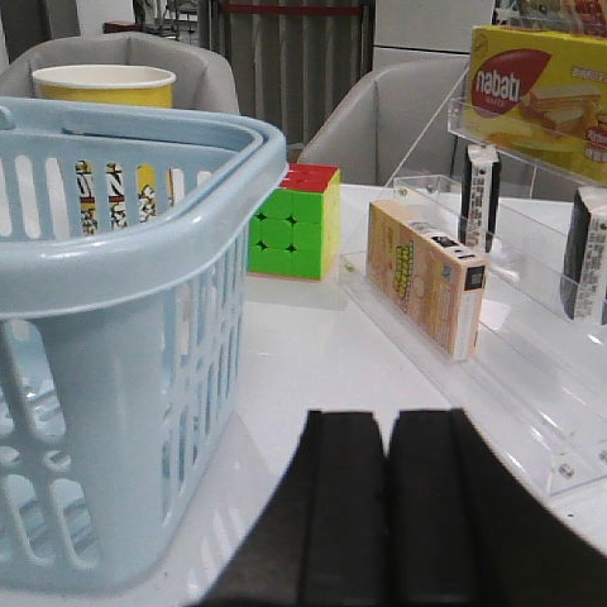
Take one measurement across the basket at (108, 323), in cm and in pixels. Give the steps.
True span ≈ 26.0 cm
Edges: (130, 108), (130, 582)
Span in the image = 582 - 108 = 474 px
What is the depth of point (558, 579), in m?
0.071
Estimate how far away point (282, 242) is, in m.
0.588
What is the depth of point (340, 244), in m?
0.671
